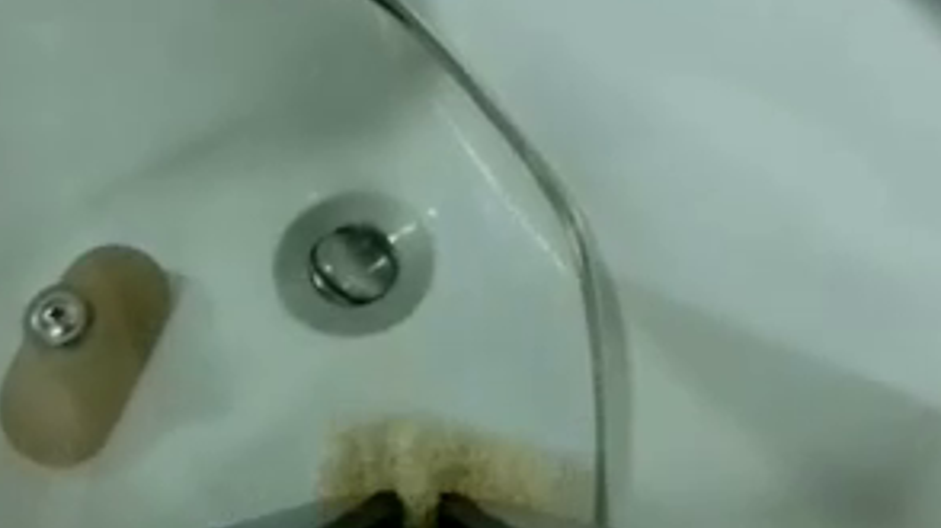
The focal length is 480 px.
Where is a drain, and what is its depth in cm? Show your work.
Position in the image: (347, 267)
Endpoints: (273, 264), (433, 264)
Size in the image = 433 − 273 = 160 px
Physical size ≈ 6.0 cm
Distance = focal length × physical size / size in the image = 480 × 6.0 / 160 = 18.0 cm
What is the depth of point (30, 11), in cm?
16.4
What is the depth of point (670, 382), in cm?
13.8
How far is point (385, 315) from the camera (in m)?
0.17
